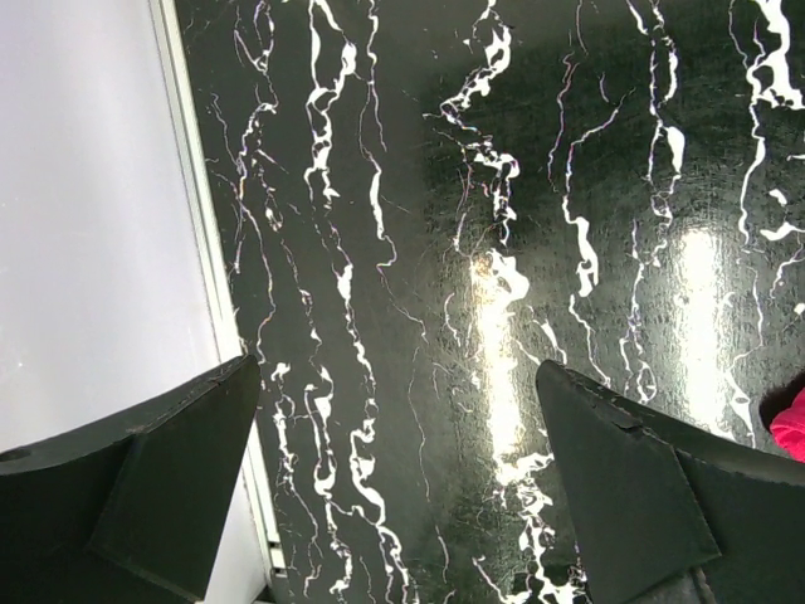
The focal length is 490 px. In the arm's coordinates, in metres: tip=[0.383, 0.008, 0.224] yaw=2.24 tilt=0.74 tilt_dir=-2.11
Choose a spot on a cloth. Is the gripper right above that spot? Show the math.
Cloth: pixel (784, 439)
Spot straight below the gripper: (494, 281)
Gap right in the image ≈ 0.185 m
Gap up in the image ≈ -0.089 m
Image right, in the arm's axes = (cos(yaw), sin(yaw)) = (cos(2.24), sin(2.24)) = (-0.620, 0.784)
Image up, in the arm's axes = (-sin(yaw), cos(yaw)) = (-0.784, -0.620)
Move = gap right · image right + gap up · image up = 0.185 · (-0.620, 0.784) + (-0.089) · (-0.784, -0.620) = (-0.045, 0.200) m
Target = tip + move = (0.383, 0.008) + (-0.045, 0.200) = (0.338, 0.208) m
Length of the move = √((-0.045)² + 0.200²) = 0.205 m
Lined up (within 0.02 m)? 0.205 ≥ 0.02, so no
